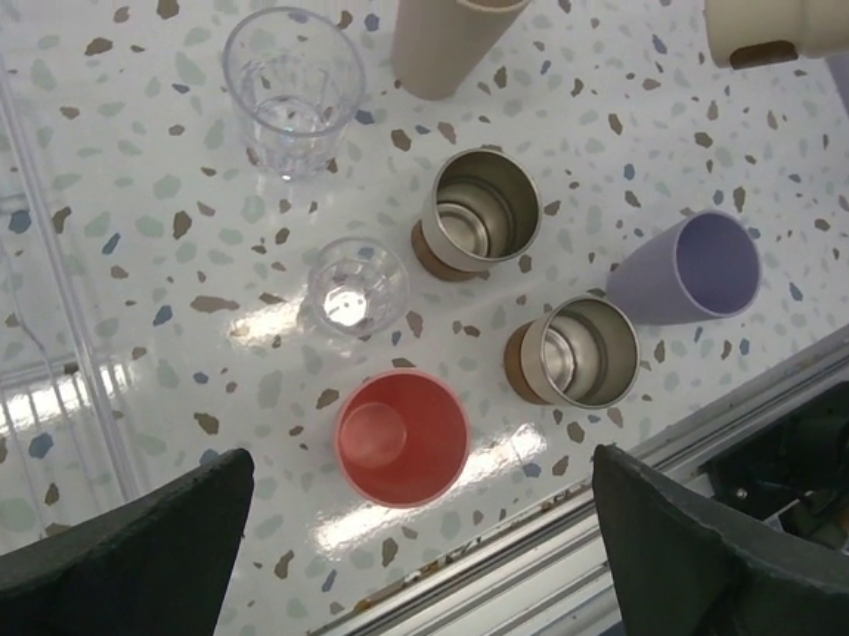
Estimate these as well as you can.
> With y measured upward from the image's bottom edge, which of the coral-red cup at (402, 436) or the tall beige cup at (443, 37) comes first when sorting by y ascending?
the coral-red cup
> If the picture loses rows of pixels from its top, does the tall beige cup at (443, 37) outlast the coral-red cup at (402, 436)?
no
